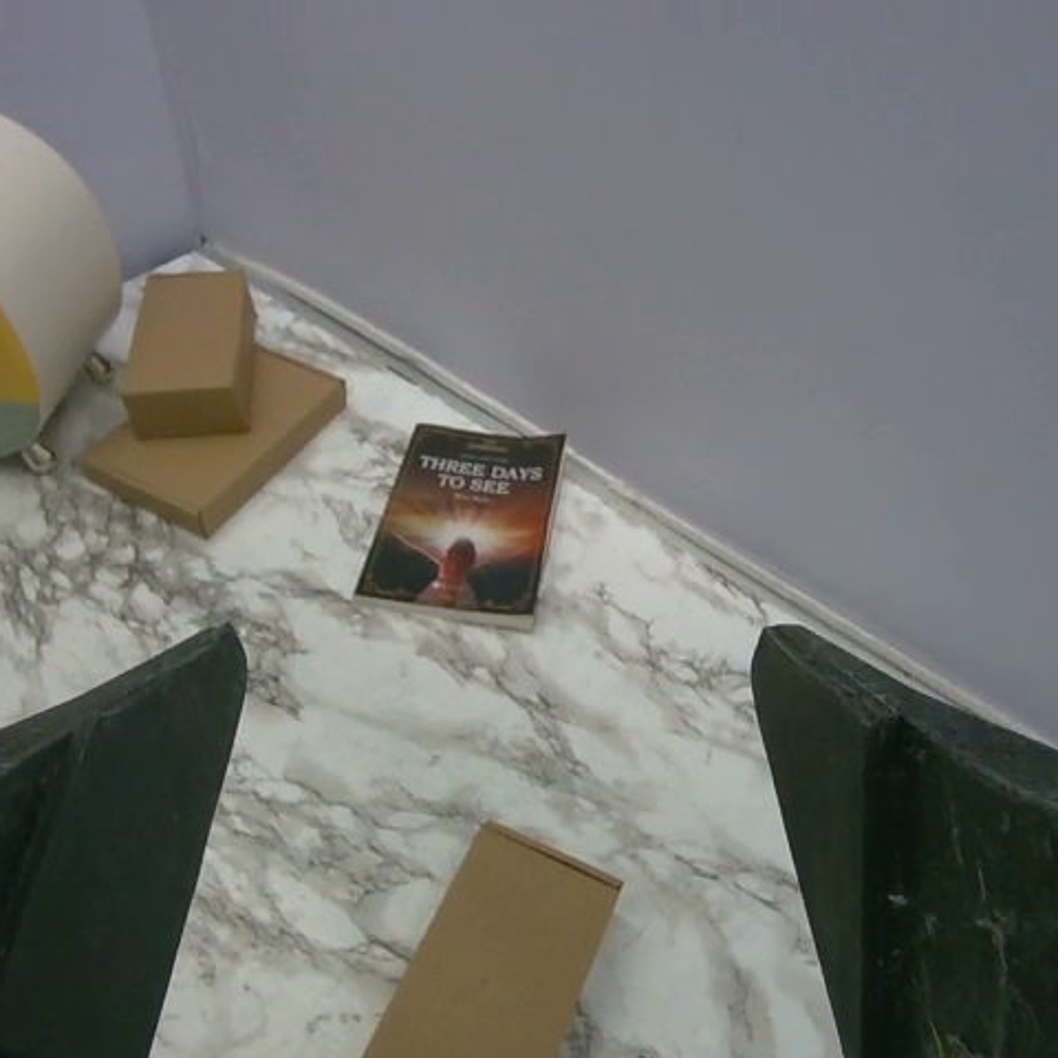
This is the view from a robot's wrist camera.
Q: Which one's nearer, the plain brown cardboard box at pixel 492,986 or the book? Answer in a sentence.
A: Of the plain brown cardboard box at pixel 492,986 and the book, the one in front from the camera's view is the plain brown cardboard box.
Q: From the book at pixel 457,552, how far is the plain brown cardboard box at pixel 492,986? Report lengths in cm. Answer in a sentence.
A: Measured in 3D, the distance from the book at pixel 457,552 to the plain brown cardboard box at pixel 492,986 is 34.3 cm.
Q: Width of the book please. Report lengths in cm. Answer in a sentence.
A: The real width of the book is roughly 14.3 cm.
